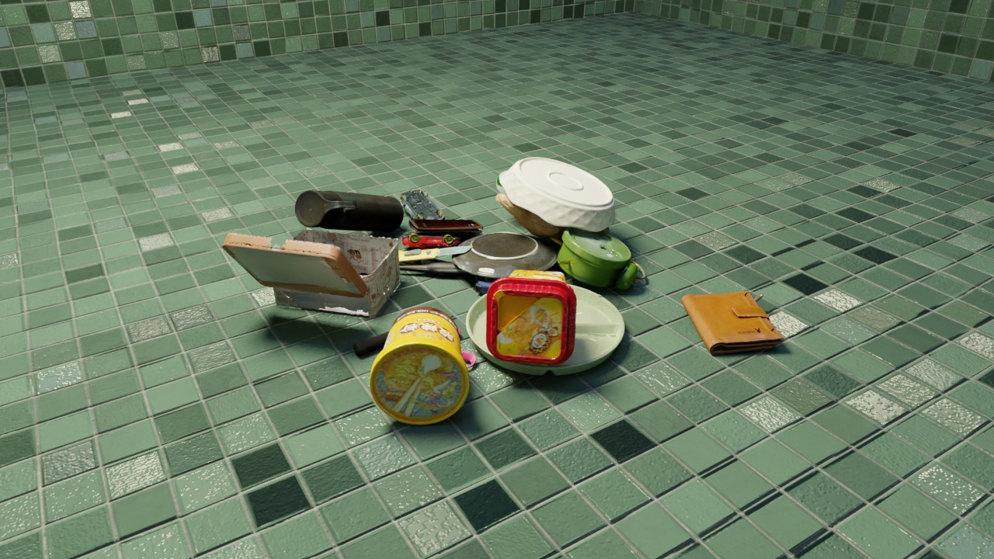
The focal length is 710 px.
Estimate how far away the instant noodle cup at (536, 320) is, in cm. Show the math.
Endpoints: (485, 318), (576, 318)
Real size ~ 12.2 cm
Apparent size = 576 - 485 = 91 px
Distance = focal length * real size / apparent size = 710 * 12.2 / 91 = 95.2 cm
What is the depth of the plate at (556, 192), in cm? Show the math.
Endpoints: (497, 198), (614, 198)
Real size ~ 19.9 cm
Apparent size = 614 - 497 = 117 px
Distance = focal length * real size / apparent size = 710 * 19.9 / 117 = 120.8 cm
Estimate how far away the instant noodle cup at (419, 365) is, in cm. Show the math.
Endpoints: (419, 306), (419, 425)
Real size ~ 14.9 cm
Apparent size = 425 - 306 = 119 px
Distance = focal length * real size / apparent size = 710 * 14.9 / 119 = 88.9 cm
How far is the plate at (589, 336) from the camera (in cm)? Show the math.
Endpoints: (468, 337), (624, 320)
Real size ~ 22.7 cm
Apparent size = sqrt((624 - 468)**2 + (337 - 320)**2) = 157 px
Distance = focal length * real size / apparent size = 710 * 22.7 / 157 = 102.7 cm
